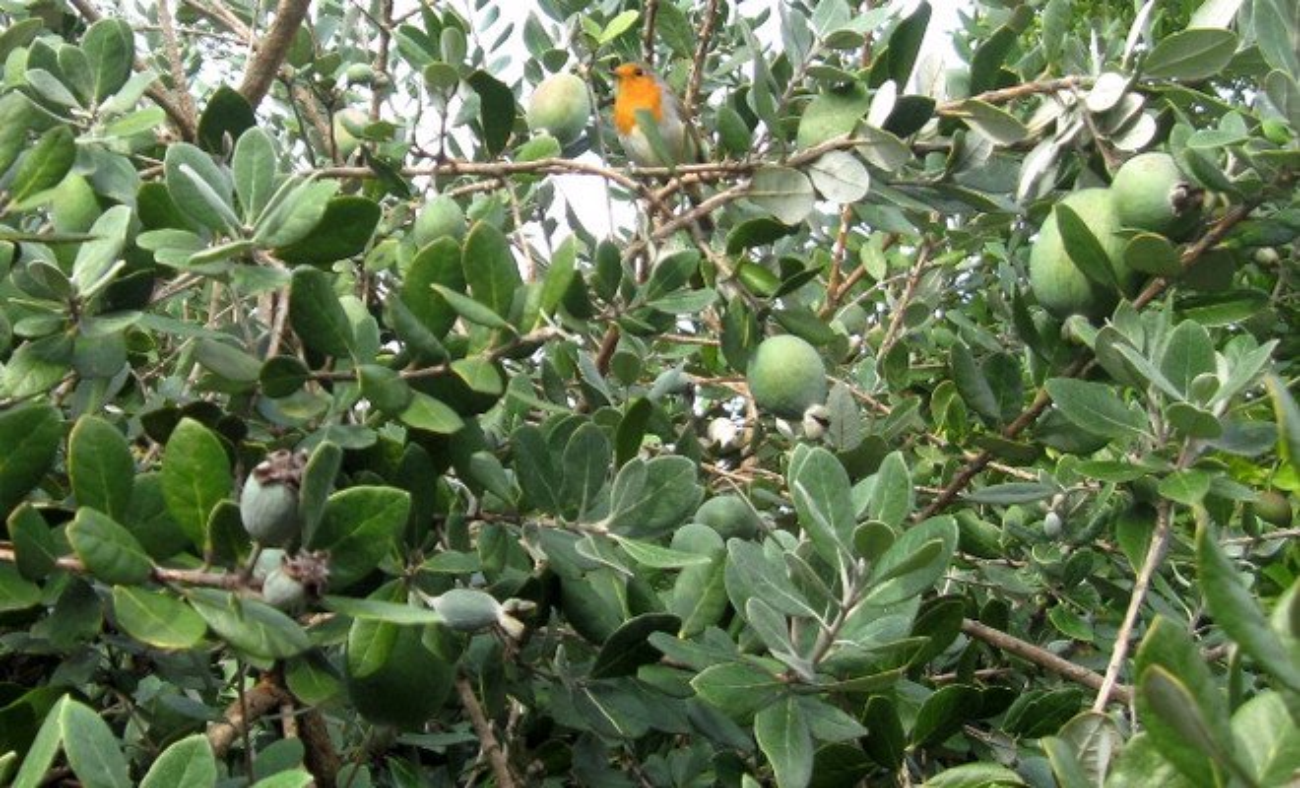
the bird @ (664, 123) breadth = 5 cm
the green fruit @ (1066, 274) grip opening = 5 cm
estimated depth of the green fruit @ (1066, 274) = 96 cm
